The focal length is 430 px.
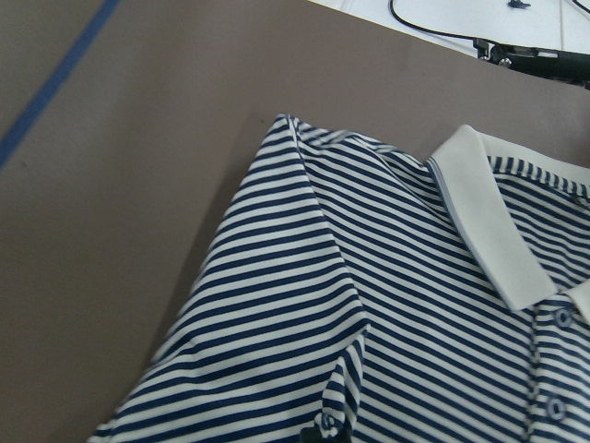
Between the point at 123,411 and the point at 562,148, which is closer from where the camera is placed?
the point at 123,411

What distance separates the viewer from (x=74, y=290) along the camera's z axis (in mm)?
203

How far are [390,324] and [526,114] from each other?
7.68 inches

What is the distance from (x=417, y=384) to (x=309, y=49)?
220 millimetres

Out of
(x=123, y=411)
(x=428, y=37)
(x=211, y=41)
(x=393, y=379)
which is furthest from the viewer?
(x=428, y=37)

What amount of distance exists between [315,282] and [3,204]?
16.1cm

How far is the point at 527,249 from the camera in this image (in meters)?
0.250

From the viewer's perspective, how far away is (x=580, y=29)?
0.532m

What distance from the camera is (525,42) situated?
50.3 cm

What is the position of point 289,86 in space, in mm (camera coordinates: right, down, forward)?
(-4, -89, 277)

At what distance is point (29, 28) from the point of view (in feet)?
0.853

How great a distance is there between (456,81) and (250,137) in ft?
0.519

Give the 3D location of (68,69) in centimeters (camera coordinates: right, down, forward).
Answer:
(-13.4, -9.1, 25.2)

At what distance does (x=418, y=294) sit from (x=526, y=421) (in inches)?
3.09

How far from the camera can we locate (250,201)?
0.220m

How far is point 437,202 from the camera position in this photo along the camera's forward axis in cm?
26.1

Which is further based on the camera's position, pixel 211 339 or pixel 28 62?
pixel 28 62

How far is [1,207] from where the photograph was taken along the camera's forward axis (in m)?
0.213

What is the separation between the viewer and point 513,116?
302mm

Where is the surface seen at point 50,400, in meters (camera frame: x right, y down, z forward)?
(-0.105, 0.076, 0.184)

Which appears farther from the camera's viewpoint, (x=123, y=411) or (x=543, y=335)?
(x=543, y=335)

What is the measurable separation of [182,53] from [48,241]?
141mm

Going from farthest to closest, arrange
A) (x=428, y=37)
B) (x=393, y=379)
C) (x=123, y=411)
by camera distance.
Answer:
1. (x=428, y=37)
2. (x=393, y=379)
3. (x=123, y=411)
